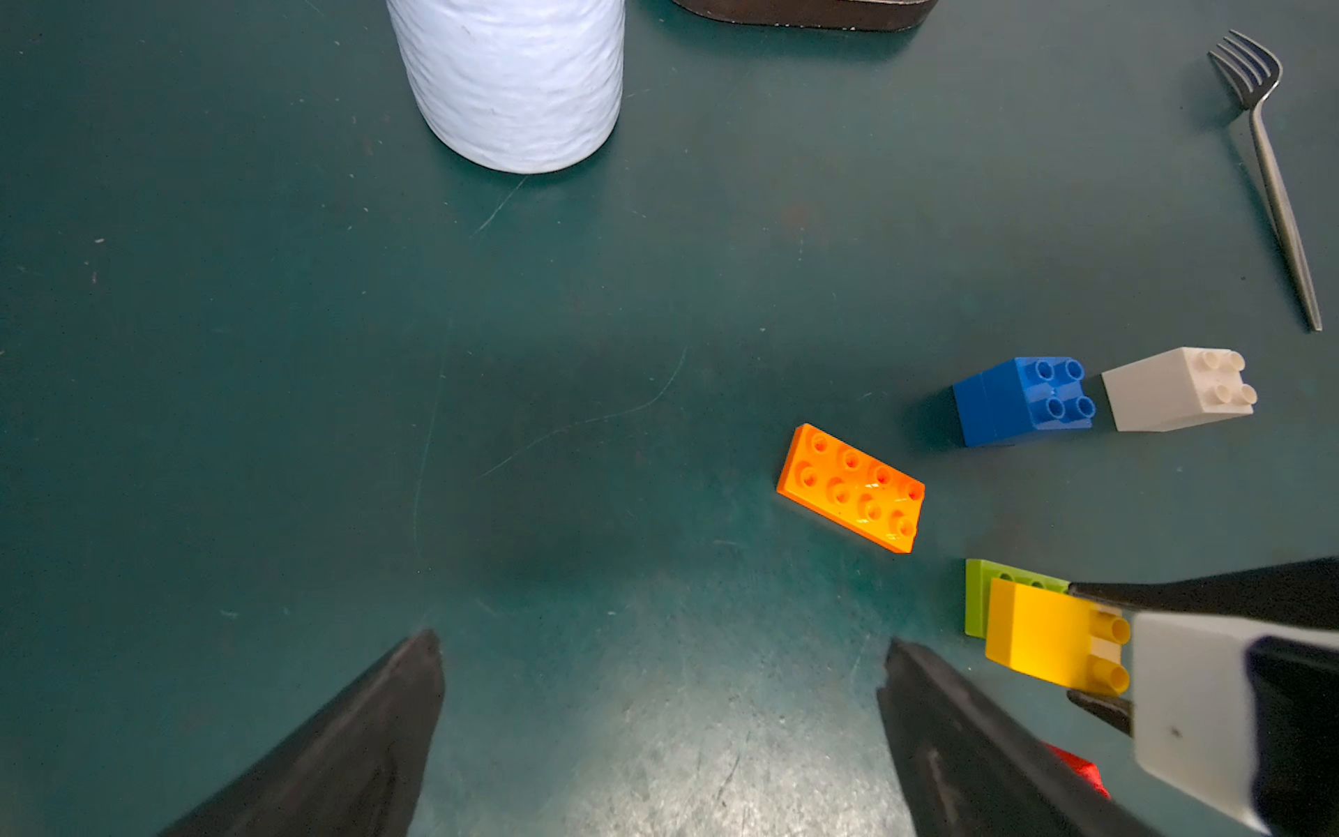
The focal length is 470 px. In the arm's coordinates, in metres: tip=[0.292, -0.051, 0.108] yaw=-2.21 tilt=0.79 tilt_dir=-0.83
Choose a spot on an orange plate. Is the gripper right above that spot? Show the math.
Orange plate: pixel (851, 489)
Going straight down, the gripper lands at: (620, 618)
Gap right in the image ≈ 0.101 m
Gap up in the image ≈ 0.047 m
Image right, in the arm's axes = (cos(yaw), sin(yaw)) = (cos(-2.21), sin(-2.21)) = (-0.597, -0.803)
Image up, in the arm's axes = (-sin(yaw), cos(yaw)) = (0.803, -0.597)
Move = gap right · image right + gap up · image up = 0.101 · (-0.597, -0.803) + 0.047 · (0.803, -0.597) = (-0.023, -0.109) m
Goal = tip + move = (0.292, -0.051) + (-0.023, -0.109) = (0.269, -0.160) m
Length of the move = √((-0.023)² + (-0.109)²) = 0.111 m
Lined up (within 0.02 m)? 0.111 ≥ 0.02, so no
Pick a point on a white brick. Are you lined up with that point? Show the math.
White brick: pixel (1174, 386)
Going straight down, the gripper lands at: (620, 618)
Gap right in the image ≈ 0.270 m
Gap up in the image ≈ 0.096 m
Image right, in the arm's axes = (cos(yaw), sin(yaw)) = (cos(-2.21), sin(-2.21)) = (-0.597, -0.803)
Image up, in the arm's axes = (-sin(yaw), cos(yaw)) = (0.803, -0.597)
Move = gap right · image right + gap up · image up = 0.270 · (-0.597, -0.803) + 0.096 · (0.803, -0.597) = (-0.084, -0.274) m
Goal = tip + move = (0.292, -0.051) + (-0.084, -0.274) = (0.208, -0.325) m
Length of the move = √((-0.084)² + (-0.274)²) = 0.287 m
Lined up (within 0.02 m)? 0.287 ≥ 0.02, so no
